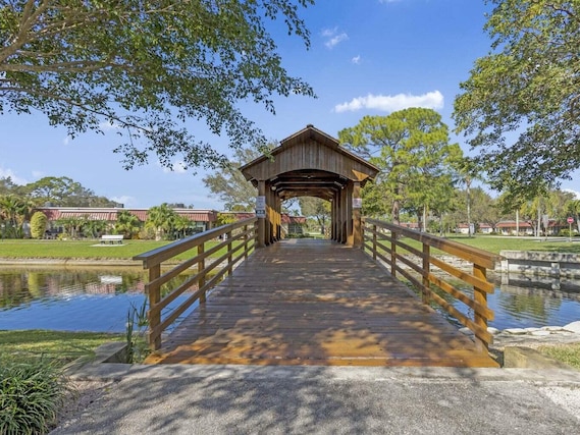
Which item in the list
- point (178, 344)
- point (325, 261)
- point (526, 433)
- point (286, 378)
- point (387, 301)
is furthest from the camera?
point (325, 261)

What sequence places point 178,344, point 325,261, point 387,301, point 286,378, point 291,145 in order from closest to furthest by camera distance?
1. point 286,378
2. point 178,344
3. point 387,301
4. point 325,261
5. point 291,145

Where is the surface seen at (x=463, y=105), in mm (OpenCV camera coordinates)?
(5183, -3347, 10219)

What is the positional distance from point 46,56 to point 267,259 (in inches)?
212

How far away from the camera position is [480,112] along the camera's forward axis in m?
10.2

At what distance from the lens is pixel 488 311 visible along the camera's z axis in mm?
2922

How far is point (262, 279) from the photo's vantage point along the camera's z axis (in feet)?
19.6

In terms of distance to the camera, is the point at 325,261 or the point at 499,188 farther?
the point at 499,188

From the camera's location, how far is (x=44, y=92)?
15.7 ft

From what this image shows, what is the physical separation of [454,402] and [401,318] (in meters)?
1.86

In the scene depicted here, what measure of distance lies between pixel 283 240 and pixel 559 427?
1202 centimetres

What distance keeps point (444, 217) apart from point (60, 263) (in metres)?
49.7

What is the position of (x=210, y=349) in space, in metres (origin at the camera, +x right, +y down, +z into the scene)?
(-0.73, 1.22, 3.16)

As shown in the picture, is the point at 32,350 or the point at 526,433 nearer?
the point at 526,433

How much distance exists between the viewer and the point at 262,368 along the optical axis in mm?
2658

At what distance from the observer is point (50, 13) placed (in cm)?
456

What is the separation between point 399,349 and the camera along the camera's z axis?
3.11 metres

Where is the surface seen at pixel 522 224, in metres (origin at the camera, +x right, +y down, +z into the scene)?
(44.08, 1.38, 64.72)

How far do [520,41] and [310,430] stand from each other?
10.1 m

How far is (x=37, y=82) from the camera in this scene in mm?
5364

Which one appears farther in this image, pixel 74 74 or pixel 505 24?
pixel 505 24

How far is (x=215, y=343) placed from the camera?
10.8 ft

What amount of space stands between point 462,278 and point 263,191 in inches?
273
